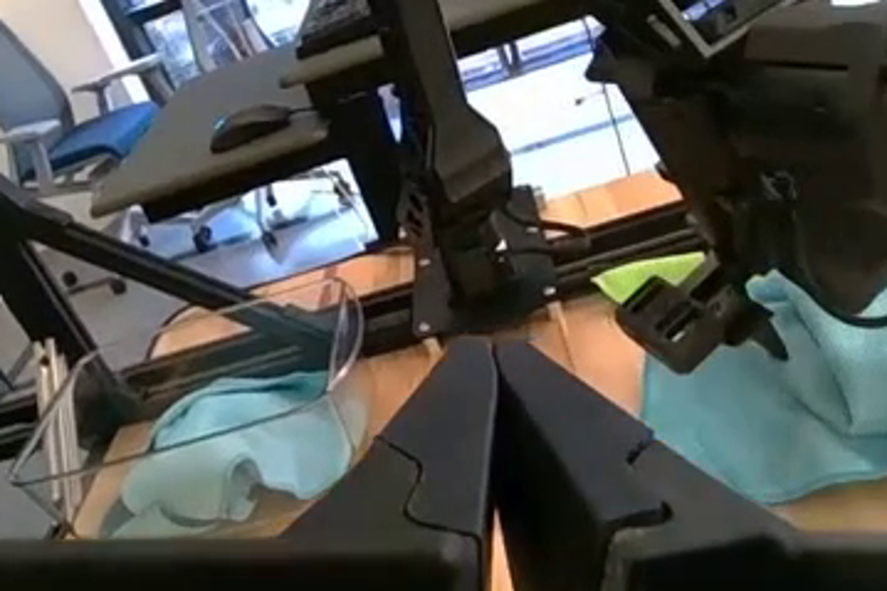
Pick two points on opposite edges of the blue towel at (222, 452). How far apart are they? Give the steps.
Actual span ≈ 15.8 cm
Opposite edges: (125, 484), (342, 415)
Apparent span = √((342 - 125)² + (484 - 415)²) = 228 px
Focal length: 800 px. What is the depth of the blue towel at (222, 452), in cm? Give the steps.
Distance = focal length · actual span / apparent span = 800 · 15.8 / 228 = 55.4 cm
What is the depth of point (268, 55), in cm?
155.6
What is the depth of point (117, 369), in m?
0.739
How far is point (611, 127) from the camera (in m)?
3.077
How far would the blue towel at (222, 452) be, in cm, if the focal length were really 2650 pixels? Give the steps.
Distance = focal length · actual span / apparent span = 2650 · 15.8 / 228 = 183.6 cm
